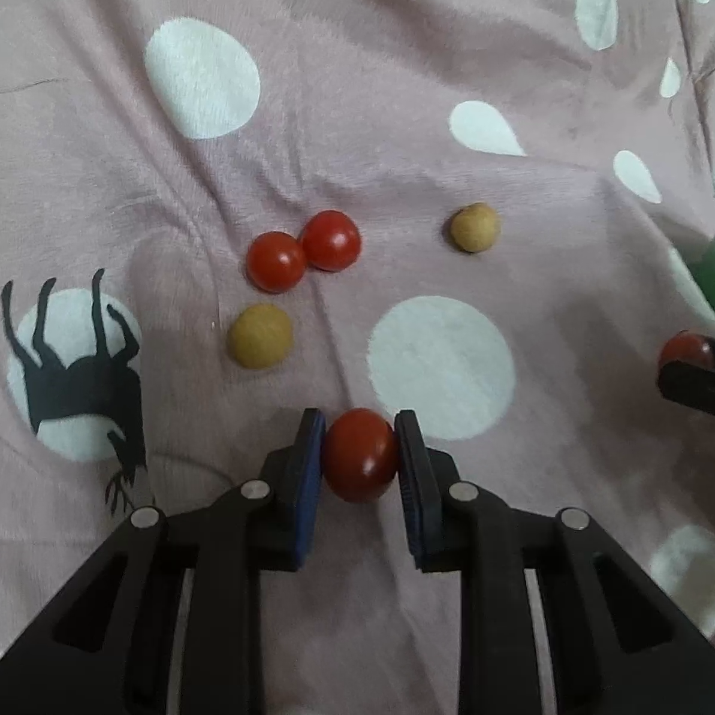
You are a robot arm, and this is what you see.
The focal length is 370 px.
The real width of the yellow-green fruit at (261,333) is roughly 1.0 in.
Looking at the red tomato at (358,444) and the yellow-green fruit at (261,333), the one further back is the yellow-green fruit.
